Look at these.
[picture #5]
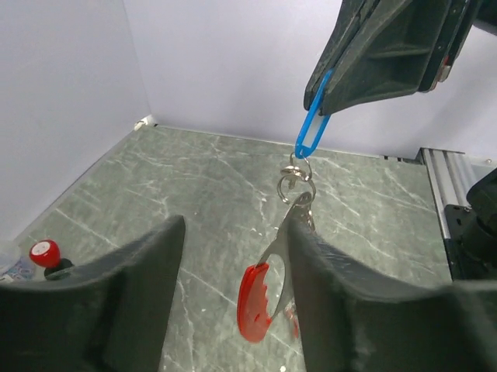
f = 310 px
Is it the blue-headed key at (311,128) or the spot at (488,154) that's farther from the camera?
the spot at (488,154)
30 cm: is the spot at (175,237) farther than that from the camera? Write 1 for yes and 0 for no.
0
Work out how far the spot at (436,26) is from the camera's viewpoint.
about 16 cm
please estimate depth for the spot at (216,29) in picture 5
about 66 cm
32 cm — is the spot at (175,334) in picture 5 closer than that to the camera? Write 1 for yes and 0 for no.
0
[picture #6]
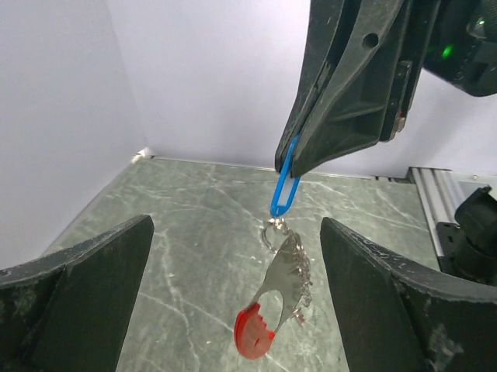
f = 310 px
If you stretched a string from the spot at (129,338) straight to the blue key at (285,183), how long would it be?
about 41 cm
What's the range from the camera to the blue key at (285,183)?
about 16 cm
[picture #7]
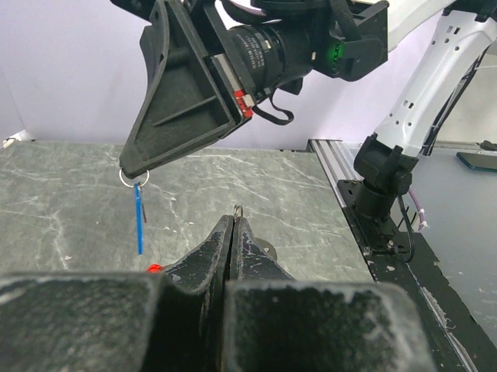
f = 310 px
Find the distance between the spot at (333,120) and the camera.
about 77 cm
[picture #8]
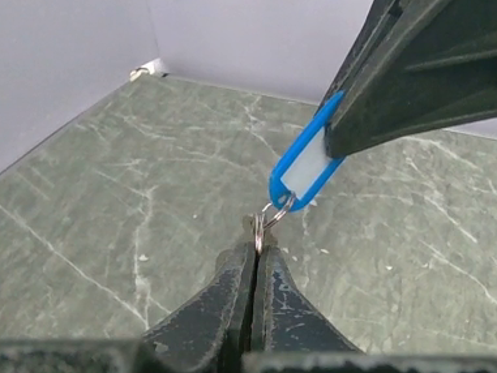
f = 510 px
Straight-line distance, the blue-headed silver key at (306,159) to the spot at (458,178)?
about 47 cm
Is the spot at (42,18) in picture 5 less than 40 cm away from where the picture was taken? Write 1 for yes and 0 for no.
0
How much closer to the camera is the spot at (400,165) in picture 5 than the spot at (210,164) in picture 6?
13 cm
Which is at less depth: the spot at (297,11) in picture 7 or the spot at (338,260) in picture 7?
the spot at (297,11) in picture 7
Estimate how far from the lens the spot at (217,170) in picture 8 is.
about 64 cm
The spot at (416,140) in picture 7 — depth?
about 45 cm
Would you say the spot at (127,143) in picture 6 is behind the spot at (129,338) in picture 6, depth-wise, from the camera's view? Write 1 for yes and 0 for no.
1
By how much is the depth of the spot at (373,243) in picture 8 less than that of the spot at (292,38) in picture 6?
10 cm
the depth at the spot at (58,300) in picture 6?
about 8 cm
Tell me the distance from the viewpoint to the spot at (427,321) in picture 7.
about 40 cm
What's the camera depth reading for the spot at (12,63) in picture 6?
about 50 cm
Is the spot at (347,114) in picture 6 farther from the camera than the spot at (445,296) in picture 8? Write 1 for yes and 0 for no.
0
